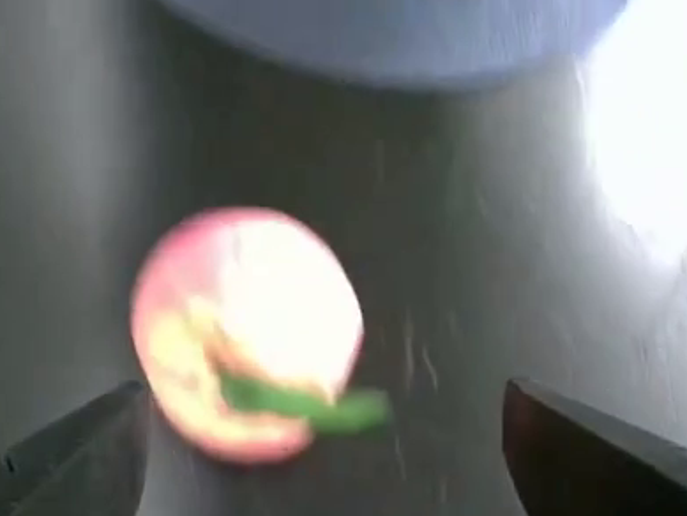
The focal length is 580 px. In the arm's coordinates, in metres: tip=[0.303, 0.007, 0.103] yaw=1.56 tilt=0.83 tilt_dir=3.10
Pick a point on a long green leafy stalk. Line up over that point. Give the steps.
Long green leafy stalk: at (255, 396)
Going straight down, the gripper lands at: (301, 496)
Error right in the picture ≈ -0.016 m
Error up in the picture ≈ 0.020 m
Picture right, in the arm's axes = (cos(yaw), sin(yaw)) = (cos(1.56), sin(1.56)) = (0.011, 1.000)
Picture up, in the arm's axes = (-sin(yaw), cos(yaw)) = (-1.000, 0.011)
Move = error right · picture right + error up · picture up = -0.016 · (0.011, 1.000) + 0.020 · (-1.000, 0.011) = (-0.020, -0.016) m
New position = tip + move = (0.303, 0.007) + (-0.020, -0.016) = (0.283, -0.009) m
Distance to move = √((-0.020)² + (-0.016)²) = 0.026 m
Lined up to begin with (within 0.02 m)? 0.026 ≥ 0.02, so no
